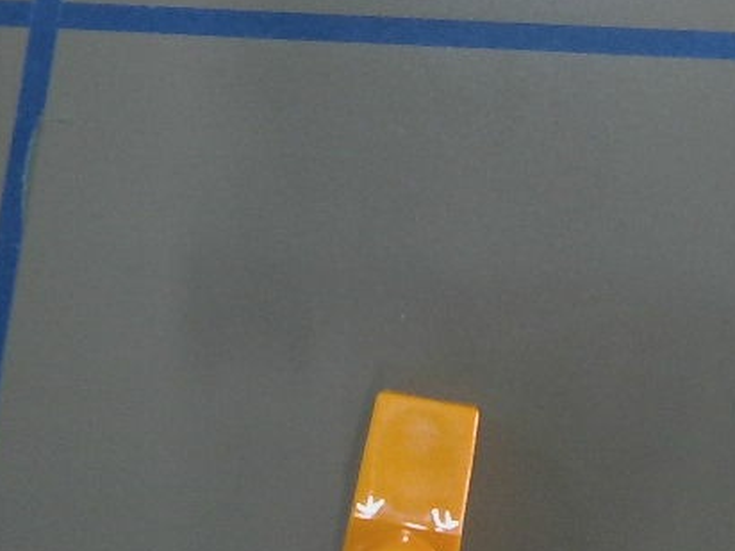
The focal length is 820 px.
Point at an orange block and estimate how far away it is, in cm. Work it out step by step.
Position in the image: (411, 500)
Edge pixels: (353, 502), (462, 521)
Size in pixels = sqrt((462 - 353)^2 + (521 - 502)^2) = 111 px
Real size ≈ 3.1 cm
Depth = focal length * real size / size in pixels = 820 * 3.1 / 111 = 22.9 cm
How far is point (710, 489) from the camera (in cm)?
25.9
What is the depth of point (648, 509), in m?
0.258
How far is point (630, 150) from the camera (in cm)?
27.9
